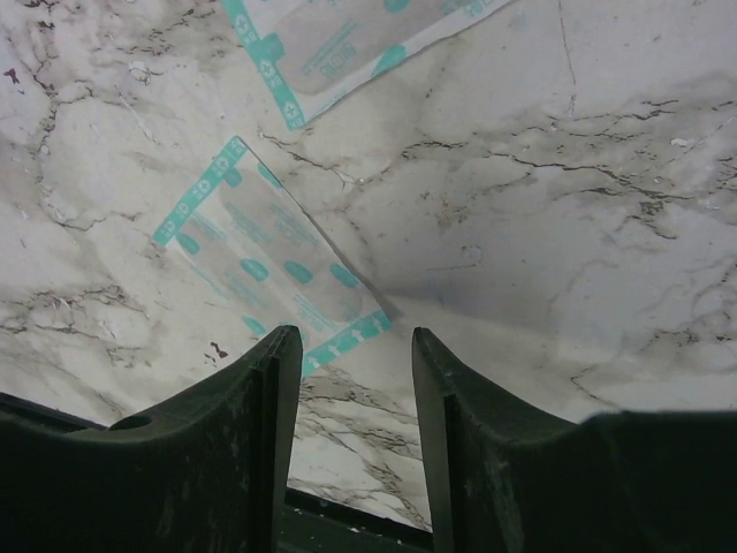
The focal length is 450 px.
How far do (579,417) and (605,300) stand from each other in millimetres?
52

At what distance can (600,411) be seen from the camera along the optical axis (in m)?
0.164

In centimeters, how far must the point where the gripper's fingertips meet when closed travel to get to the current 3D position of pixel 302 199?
5.2

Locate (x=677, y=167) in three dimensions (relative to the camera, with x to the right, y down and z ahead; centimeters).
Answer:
(8.1, -3.0, 11.8)

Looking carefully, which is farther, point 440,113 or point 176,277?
point 176,277

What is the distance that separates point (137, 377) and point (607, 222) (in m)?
0.244

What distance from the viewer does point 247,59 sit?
141 mm

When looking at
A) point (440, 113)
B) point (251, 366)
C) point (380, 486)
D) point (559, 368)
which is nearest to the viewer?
point (251, 366)

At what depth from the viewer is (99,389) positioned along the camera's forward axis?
271 millimetres

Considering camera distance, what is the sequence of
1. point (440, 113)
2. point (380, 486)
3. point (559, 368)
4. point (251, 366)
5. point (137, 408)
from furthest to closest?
point (137, 408), point (380, 486), point (559, 368), point (440, 113), point (251, 366)

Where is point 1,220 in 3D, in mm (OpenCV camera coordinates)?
(-183, -29, 220)

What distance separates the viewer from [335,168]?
15.0 centimetres

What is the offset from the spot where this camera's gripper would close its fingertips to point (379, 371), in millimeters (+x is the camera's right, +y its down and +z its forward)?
(9, 19, 40)

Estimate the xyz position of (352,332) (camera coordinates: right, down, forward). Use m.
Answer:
(-0.008, 0.021, 0.183)

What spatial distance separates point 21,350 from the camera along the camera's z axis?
27.8 centimetres

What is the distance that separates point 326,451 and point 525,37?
0.197 metres

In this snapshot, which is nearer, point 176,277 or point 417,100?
point 417,100

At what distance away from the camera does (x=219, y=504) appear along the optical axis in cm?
7.2

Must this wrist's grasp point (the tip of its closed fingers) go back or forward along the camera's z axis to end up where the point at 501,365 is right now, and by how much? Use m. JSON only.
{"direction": "forward", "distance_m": 0.019}

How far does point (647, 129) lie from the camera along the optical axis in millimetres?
116

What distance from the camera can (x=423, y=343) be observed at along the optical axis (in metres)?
0.124

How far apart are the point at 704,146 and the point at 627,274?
40mm

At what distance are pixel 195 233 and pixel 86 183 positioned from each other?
54 mm

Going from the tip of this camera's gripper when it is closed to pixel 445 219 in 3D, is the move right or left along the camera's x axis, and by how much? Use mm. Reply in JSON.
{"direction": "right", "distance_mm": 29}

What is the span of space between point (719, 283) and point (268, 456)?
13.3 centimetres

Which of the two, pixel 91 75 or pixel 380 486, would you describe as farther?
pixel 380 486

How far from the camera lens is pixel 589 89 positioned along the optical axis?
0.116 m
